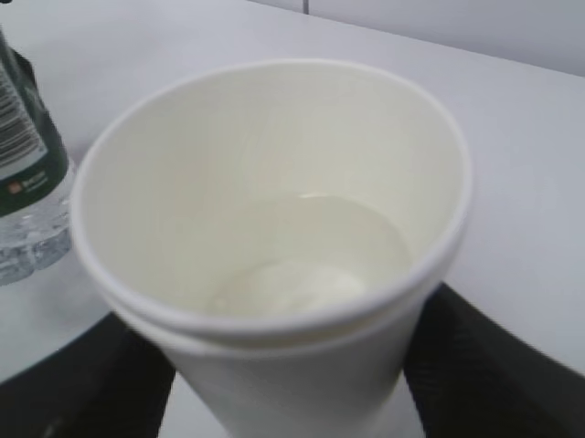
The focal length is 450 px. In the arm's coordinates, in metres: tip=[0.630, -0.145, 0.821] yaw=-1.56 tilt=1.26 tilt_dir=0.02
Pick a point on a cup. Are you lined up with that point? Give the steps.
Cup: at (274, 229)
Where the gripper would land if it went straight down: (291, 395)
Offset right in the picture ~ -0.005 m
Offset up in the picture ~ 0.019 m
Picture right, in the arm's axes = (cos(yaw), sin(yaw)) = (cos(-1.56), sin(-1.56)) = (0.011, -1.000)
Picture up, in the arm's axes = (-sin(yaw), cos(yaw)) = (1.000, 0.011)
Move = offset right * picture right + offset up * picture up = -0.005 * (0.011, -1.000) + 0.019 * (1.000, 0.011) = (0.019, 0.005) m
Target = tip + move = (0.630, -0.145) + (0.019, 0.005) = (0.649, -0.140) m
Distance to move = sqrt(0.019**2 + 0.005**2) = 0.01965 m
Lined up (within 0.02 m)? 0.01965 < 0.02, so yes
